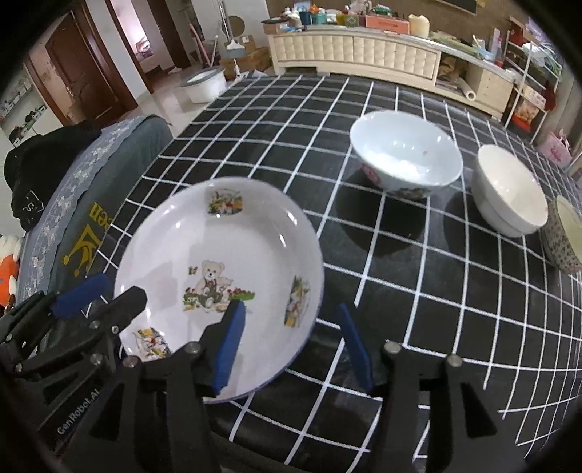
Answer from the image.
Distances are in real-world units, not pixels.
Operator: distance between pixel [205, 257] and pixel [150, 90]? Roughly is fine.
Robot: approx. 3.14 meters
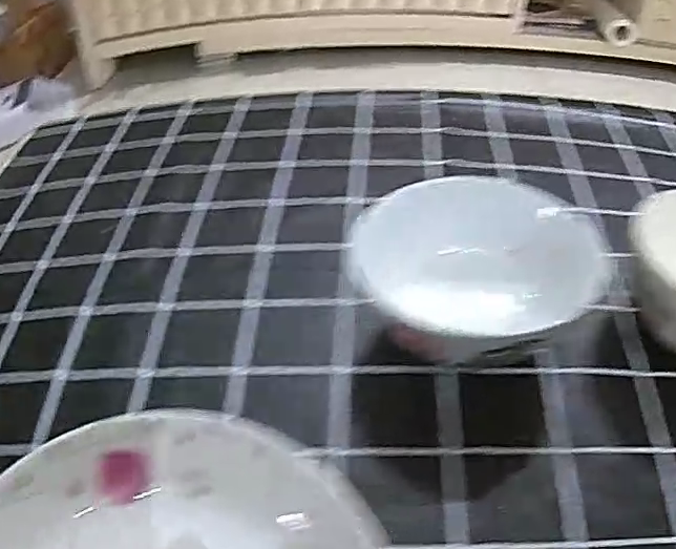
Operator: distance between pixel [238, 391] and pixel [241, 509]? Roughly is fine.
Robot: approx. 0.08 meters
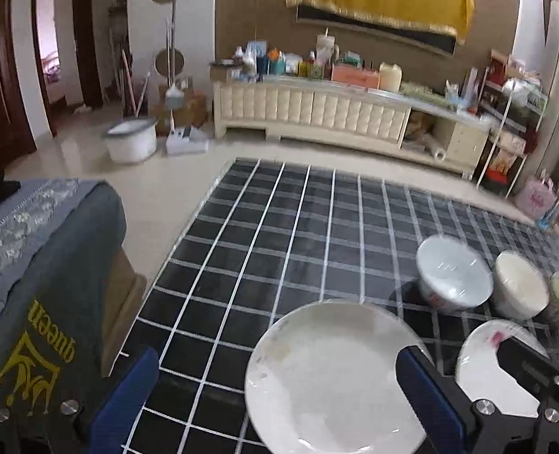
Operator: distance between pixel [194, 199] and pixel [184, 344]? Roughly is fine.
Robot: approx. 1.01 meters
